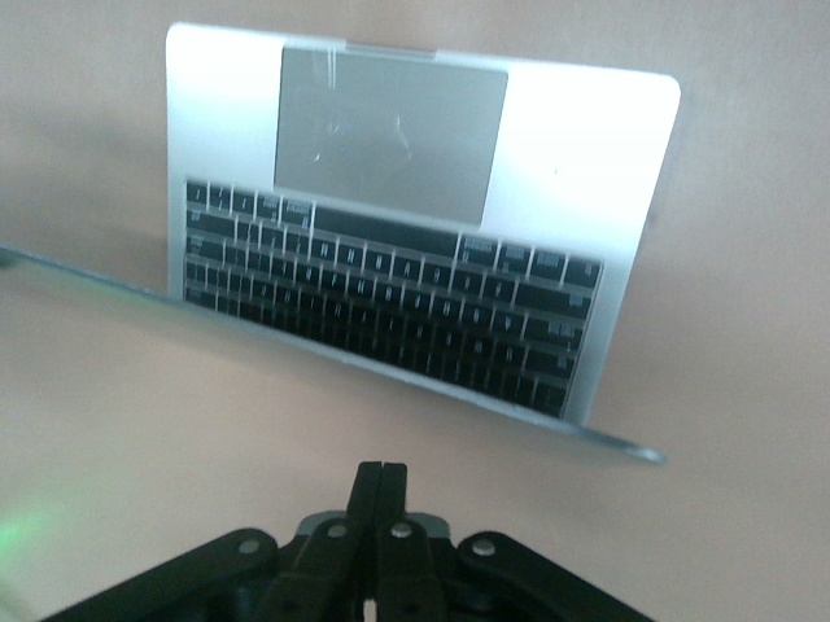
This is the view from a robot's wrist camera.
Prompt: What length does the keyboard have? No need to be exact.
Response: Approximately 27cm.

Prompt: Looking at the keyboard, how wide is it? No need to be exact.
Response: Approximately 9cm.

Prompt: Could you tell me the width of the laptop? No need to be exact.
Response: Approximately 19cm.

